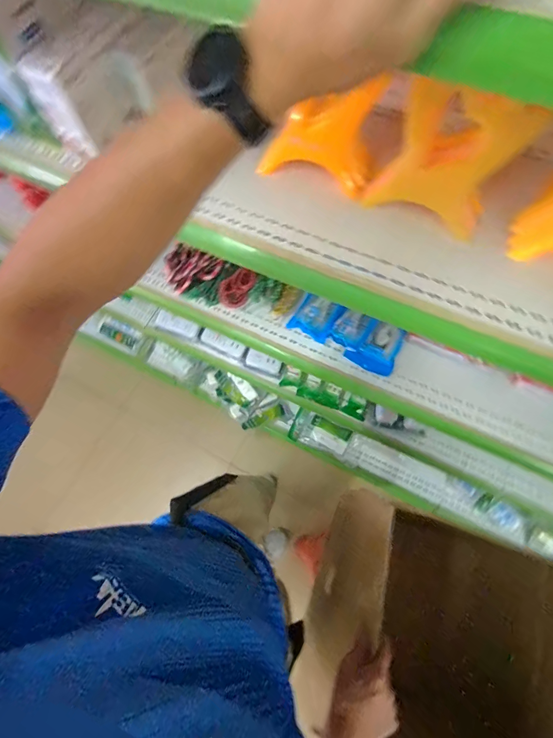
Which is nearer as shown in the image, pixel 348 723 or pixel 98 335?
pixel 348 723

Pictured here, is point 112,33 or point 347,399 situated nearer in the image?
point 112,33

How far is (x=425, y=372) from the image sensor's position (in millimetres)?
751

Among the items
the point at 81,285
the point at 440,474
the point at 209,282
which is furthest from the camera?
the point at 440,474

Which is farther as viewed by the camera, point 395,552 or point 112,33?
point 395,552

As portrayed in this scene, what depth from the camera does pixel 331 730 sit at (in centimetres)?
46.5

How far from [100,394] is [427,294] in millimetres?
1822

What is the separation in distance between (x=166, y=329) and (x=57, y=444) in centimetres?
112.1

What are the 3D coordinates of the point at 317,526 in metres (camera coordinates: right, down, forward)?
(0.167, 0.634, 1.368)

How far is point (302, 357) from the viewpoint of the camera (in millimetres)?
774

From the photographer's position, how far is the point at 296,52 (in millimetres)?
184

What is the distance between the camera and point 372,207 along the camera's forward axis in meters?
0.49

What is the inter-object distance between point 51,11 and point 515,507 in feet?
5.42

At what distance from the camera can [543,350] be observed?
0.41 metres

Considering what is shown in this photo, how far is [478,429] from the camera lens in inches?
27.12

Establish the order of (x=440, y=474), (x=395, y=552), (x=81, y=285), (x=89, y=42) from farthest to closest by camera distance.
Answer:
(x=440, y=474) > (x=395, y=552) > (x=89, y=42) > (x=81, y=285)

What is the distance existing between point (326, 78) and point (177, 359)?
138.4 cm

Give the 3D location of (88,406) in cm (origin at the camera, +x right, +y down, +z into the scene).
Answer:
(-100.5, 20.1, 181.5)

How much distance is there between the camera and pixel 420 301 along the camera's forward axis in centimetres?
43.8

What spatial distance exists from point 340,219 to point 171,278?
43.1cm

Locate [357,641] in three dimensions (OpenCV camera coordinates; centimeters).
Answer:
(12.9, 43.1, 53.9)

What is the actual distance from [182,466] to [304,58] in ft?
5.27

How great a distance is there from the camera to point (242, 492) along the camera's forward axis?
757mm
